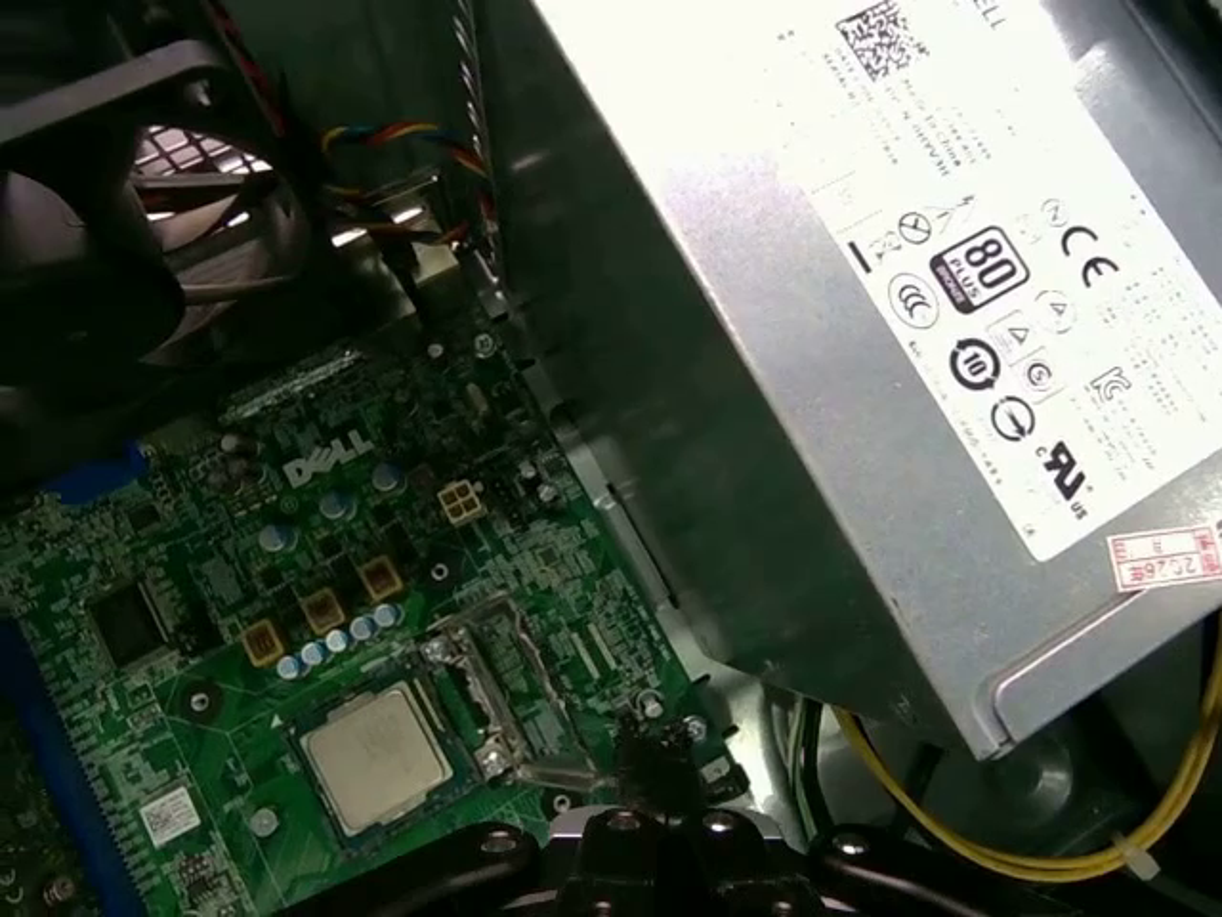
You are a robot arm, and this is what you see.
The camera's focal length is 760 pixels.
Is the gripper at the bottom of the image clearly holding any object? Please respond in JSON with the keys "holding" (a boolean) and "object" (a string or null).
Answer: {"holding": false, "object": null}
How much is the width of the cpu at pixel x=379, y=755?
Answer: About 3 centimeters
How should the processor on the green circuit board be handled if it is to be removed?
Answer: It should be held by its edges and lifted straight up, without touching the contacts on its underside.
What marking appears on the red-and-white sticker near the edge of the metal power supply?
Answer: The sticker bears red printed characters, including the number 2026, within a red border.
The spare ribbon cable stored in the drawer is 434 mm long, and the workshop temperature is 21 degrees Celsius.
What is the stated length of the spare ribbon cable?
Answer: The stated length of the spare ribbon cable is 434 mm.
Report the depth value at the cpu at pixel x=379, y=755.
Answer: About 21 centimeters
